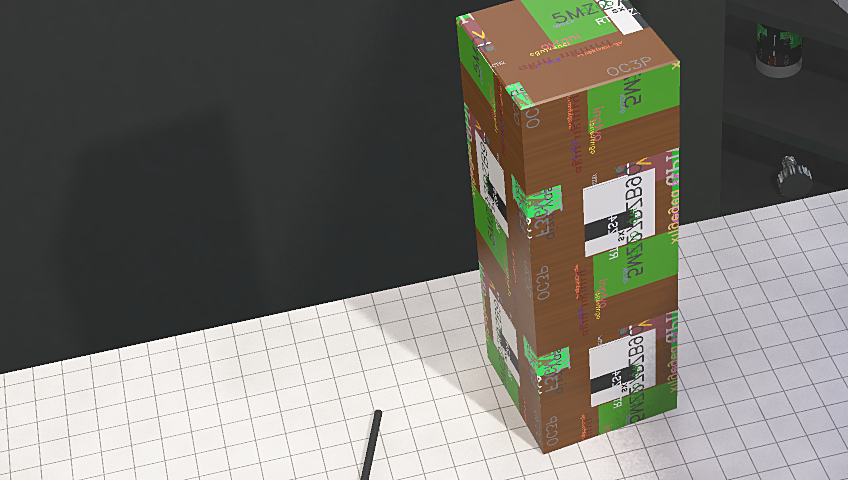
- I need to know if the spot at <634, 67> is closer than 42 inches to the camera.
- Yep.
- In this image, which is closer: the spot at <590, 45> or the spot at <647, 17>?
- The spot at <590, 45>.
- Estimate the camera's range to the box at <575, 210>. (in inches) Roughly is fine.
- About 29 inches.
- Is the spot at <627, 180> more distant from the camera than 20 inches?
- Yep.
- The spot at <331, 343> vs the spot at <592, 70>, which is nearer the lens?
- The spot at <592, 70>.
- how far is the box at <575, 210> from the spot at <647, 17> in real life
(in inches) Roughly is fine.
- About 21 inches.
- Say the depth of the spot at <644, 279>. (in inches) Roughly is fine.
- About 31 inches.
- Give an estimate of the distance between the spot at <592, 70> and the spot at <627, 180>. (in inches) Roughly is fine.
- About 2 inches.
